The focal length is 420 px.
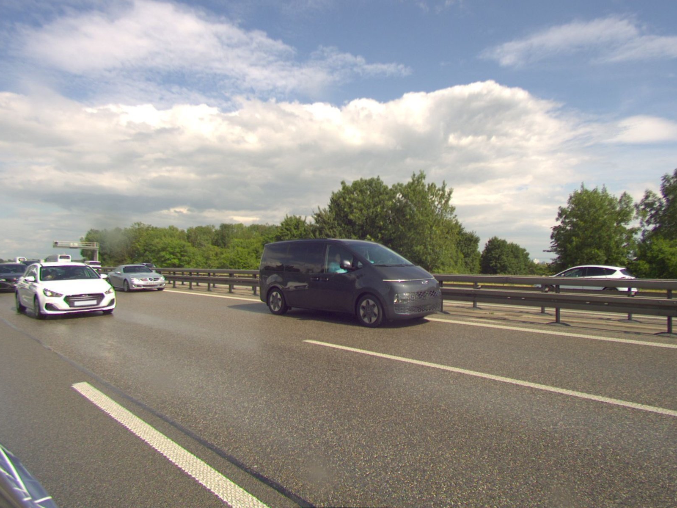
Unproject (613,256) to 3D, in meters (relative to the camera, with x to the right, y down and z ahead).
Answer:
(20.58, 0.16, 31.36)

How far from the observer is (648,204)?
3178 cm

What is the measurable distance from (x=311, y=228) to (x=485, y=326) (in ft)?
144

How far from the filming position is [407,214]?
4244 cm

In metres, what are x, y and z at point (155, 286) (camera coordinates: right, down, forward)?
(-9.03, 1.56, 21.00)

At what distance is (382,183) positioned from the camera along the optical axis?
50699 mm

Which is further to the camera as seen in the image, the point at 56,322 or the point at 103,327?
the point at 56,322

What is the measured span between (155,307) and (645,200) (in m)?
35.0

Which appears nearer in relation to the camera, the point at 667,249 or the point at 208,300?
the point at 208,300

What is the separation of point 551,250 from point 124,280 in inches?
1505

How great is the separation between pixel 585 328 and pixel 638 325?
1.75 metres

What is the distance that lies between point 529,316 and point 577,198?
84.2 feet

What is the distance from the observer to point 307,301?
10324 millimetres

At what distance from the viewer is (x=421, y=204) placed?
152 feet

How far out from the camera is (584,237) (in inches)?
1240

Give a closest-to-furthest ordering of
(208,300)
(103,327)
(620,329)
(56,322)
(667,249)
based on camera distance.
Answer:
(620,329) < (103,327) < (56,322) < (208,300) < (667,249)

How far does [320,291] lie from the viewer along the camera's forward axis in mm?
9892

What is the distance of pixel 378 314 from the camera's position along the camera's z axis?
8.90 m

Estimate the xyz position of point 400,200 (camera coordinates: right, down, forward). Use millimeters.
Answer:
(7060, -5971, 47841)

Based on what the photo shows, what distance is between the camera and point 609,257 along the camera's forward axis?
102 ft

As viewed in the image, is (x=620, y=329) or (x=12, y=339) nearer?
(x=12, y=339)

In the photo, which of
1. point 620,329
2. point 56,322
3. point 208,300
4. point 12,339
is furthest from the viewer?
point 208,300

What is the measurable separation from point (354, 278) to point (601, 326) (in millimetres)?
5451
